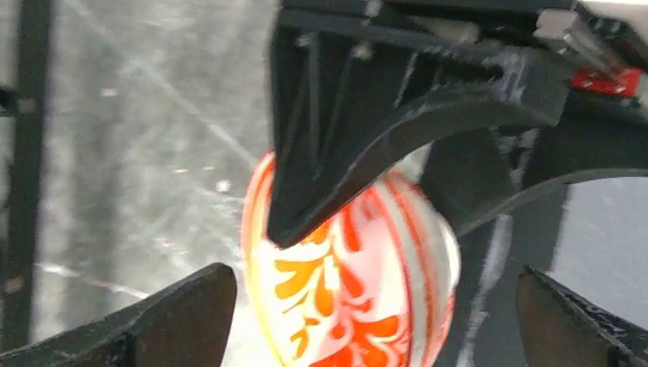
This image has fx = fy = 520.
- I need the depth offset of point 158,175 relative to point 351,108, please.
- about 0.198 m
- whats closer to the camera point 105,232 or point 392,190
- point 392,190
- In this picture, how far from the camera is point 435,6?
- about 0.150 m
- What's the distance from my viewpoint to point 433,6?
- about 0.150 m
